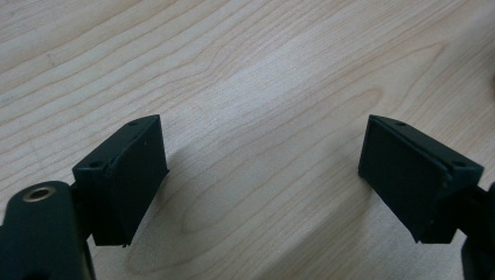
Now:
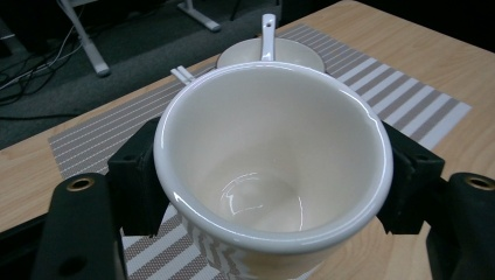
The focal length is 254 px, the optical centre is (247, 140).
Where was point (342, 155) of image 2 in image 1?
out of view
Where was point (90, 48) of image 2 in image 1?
out of view
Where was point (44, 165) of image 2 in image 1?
out of view
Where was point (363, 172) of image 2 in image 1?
out of view
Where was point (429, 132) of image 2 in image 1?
out of view
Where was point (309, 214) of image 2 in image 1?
out of view
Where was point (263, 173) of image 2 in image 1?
out of view
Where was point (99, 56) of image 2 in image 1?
out of view
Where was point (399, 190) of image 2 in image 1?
on the gripper
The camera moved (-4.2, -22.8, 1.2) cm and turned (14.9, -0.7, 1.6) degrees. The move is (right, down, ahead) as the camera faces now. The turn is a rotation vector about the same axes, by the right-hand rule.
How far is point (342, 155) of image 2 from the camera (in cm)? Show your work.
Same point in image 1: out of view, so can't triangulate
Depth ~ 9.3 cm
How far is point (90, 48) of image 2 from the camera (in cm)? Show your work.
Same point in image 1: out of view, so can't triangulate
Depth ~ 155.7 cm
